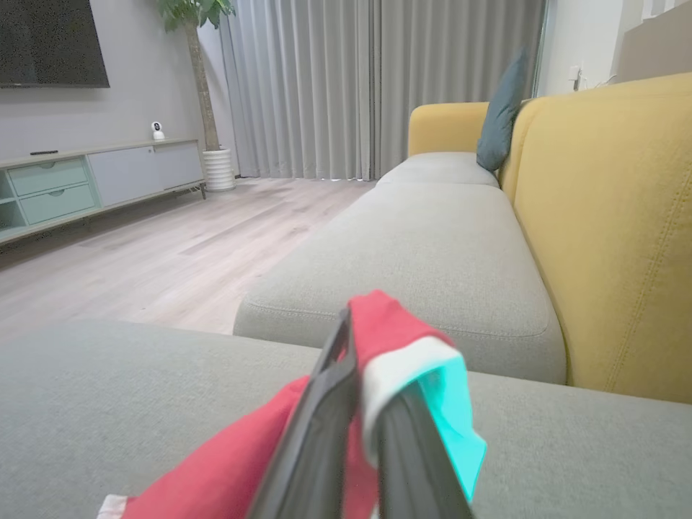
Estimate depth: the spot at pixel column 251, row 31. Round it. Don't use digits. -> Three hundred sixty-four centimetres
From this vantage point, how far off is the spot at pixel column 605, row 164? Round it. Don't use digits. -> Fifty centimetres
distance from camera to the spot at pixel column 176, row 34? Round it. Don't use digits. -> Three hundred twenty-three centimetres
Need depth of the spot at pixel column 59, row 72 from the camera. Round it. Don't use digits. -> Two hundred twenty-six centimetres
In this picture, how far from the camera is the spot at pixel column 238, row 151? Round it. Don't use digits. -> Four hundred fifteen centimetres
Quick one: depth of the spot at pixel column 177, row 50? Round it. Don't use digits. -> Three hundred twenty-three centimetres
